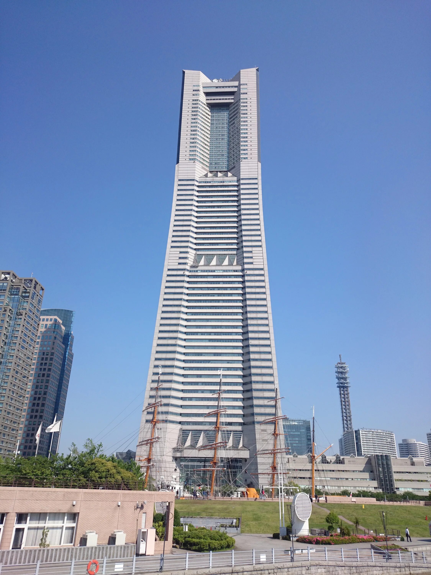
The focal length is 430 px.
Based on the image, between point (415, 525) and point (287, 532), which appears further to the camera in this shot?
point (415, 525)

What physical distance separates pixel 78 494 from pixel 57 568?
5.29 metres

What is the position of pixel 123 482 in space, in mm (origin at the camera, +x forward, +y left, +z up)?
(40656, 8599, -18249)

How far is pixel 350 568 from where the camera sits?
93.8 feet

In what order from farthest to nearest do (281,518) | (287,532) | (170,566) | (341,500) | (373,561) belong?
(341,500) → (281,518) → (287,532) → (373,561) → (170,566)

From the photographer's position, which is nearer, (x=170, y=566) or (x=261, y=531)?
(x=170, y=566)

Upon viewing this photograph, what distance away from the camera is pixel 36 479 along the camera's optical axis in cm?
3191

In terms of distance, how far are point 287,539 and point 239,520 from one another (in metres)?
8.62

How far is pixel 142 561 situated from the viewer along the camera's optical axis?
26219 millimetres

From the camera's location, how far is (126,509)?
100ft

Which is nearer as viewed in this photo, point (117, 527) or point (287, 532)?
point (117, 527)

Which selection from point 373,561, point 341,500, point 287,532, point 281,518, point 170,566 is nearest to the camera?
point 170,566

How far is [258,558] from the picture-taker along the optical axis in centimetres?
2784

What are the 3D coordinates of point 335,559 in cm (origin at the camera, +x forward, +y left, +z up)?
(2908, -808, -1824)

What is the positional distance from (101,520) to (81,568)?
531 centimetres

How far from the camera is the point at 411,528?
51750 mm

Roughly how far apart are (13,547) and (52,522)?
8.03ft

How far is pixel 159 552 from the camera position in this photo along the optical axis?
30.3 m

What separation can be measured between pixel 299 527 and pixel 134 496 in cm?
1632

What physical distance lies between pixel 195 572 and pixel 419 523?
43416 mm

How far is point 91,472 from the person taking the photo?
52.3 metres

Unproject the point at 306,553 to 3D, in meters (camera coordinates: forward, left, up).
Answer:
(30.00, -6.27, -18.42)

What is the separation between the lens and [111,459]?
7006cm
